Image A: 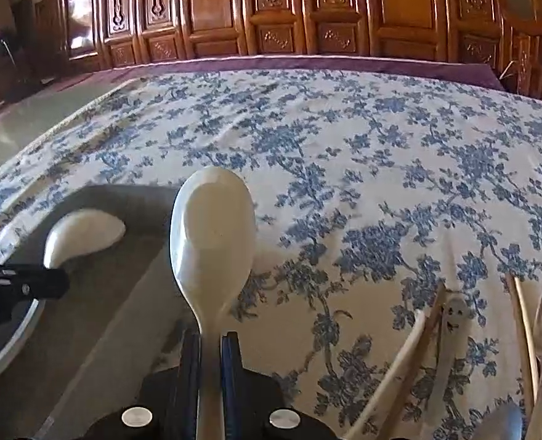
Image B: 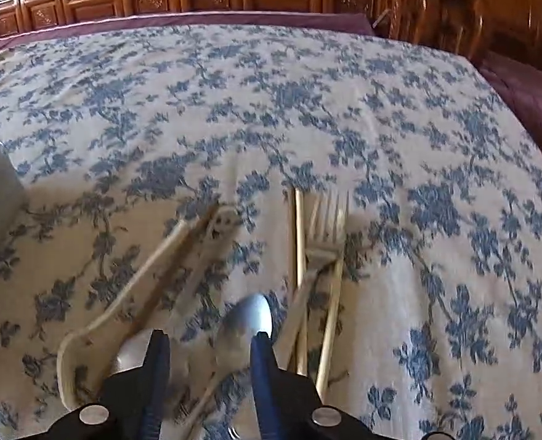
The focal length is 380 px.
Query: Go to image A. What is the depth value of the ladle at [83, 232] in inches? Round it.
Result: 9 inches
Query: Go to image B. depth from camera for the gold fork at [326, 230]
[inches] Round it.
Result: 11 inches
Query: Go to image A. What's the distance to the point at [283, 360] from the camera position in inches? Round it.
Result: 8 inches
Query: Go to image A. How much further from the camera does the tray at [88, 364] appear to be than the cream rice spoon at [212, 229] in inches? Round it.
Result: 1 inch
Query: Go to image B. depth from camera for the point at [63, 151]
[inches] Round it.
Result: 13 inches
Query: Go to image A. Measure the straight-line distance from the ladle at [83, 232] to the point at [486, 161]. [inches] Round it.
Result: 16 inches
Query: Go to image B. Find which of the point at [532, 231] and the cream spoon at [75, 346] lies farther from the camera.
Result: the point at [532, 231]
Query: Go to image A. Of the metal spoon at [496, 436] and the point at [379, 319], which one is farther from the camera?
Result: the point at [379, 319]
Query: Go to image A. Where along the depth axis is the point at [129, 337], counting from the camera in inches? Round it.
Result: 7 inches
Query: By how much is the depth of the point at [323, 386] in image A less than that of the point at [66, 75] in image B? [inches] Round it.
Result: 11 inches
